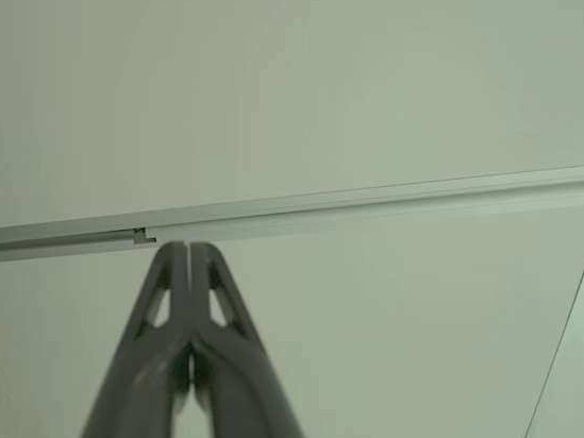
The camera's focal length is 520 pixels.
Q1. Can you tell me which is farther away, pixel (39,14) or pixel (401,392)?
A1. Pixel (401,392)

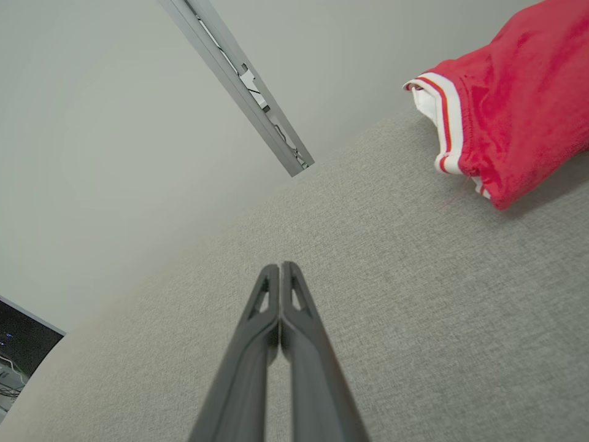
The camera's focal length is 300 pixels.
Q2. Can you tell me which is farther away, pixel (468,281) or pixel (103,175)?
A2. Pixel (103,175)

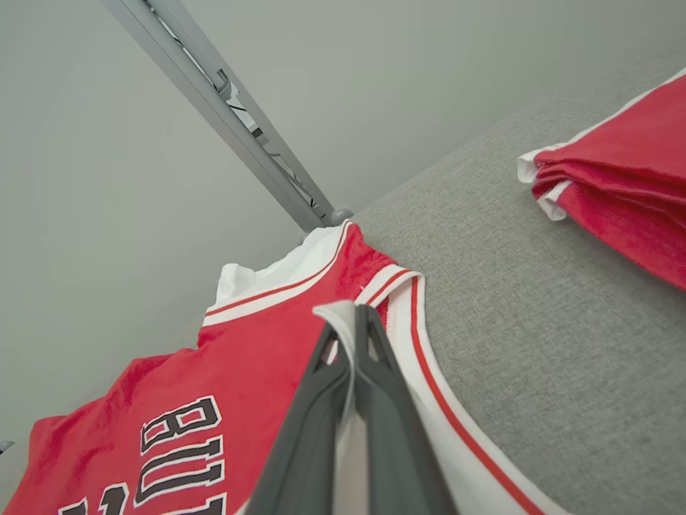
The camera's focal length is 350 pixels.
Q3. Can you tell me which is farther away, pixel (521,78) or pixel (609,325)?
A3. Pixel (521,78)

